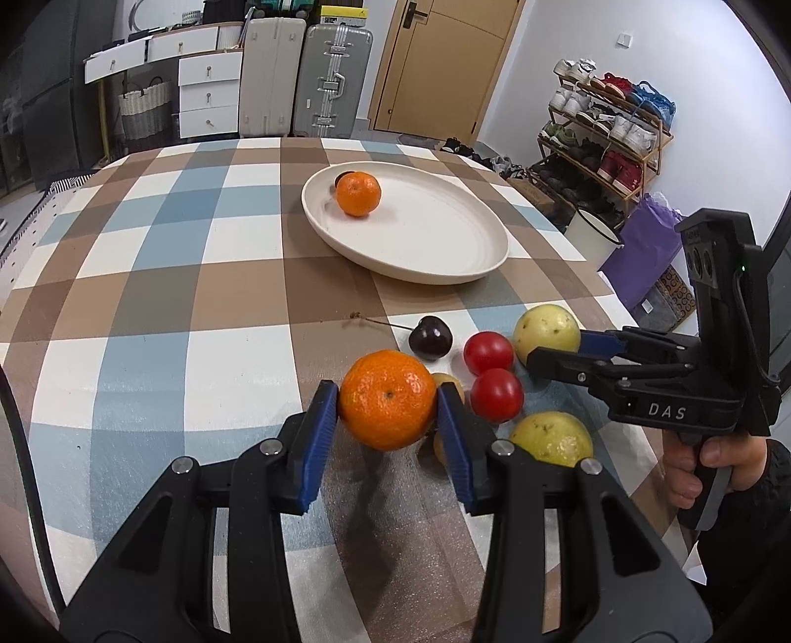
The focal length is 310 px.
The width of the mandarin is 5 cm.
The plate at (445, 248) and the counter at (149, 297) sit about 31 cm from each other.
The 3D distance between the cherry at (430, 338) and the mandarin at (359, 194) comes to 19 cm.
